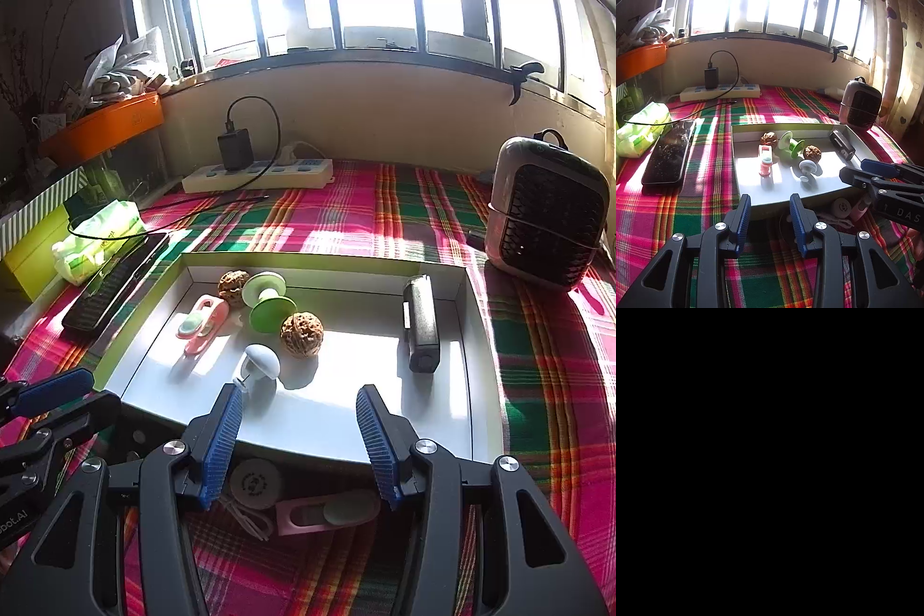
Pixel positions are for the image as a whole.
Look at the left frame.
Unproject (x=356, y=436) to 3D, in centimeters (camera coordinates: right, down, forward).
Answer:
(2.8, 7.3, 15.3)

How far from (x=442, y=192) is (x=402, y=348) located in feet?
1.01

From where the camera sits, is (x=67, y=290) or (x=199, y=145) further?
(x=199, y=145)

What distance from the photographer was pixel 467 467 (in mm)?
66

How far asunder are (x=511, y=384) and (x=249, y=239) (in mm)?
285

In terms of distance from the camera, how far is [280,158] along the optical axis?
422mm

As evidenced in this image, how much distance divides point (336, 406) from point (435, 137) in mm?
485

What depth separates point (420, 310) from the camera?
181 mm

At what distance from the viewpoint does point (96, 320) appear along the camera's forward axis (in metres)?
0.23

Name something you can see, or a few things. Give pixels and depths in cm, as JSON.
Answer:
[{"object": "white tray", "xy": [470, 379], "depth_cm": 16.7}]

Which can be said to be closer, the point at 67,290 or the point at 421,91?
the point at 67,290

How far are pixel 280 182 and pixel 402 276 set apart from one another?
10.93 inches

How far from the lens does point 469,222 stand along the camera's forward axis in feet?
1.04

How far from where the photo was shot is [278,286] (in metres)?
0.22

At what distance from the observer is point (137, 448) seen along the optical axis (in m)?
0.13

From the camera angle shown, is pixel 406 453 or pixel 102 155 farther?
pixel 102 155

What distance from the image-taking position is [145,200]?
48.4 centimetres

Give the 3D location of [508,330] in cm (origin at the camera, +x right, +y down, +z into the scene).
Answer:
(16.3, 1.7, 19.5)
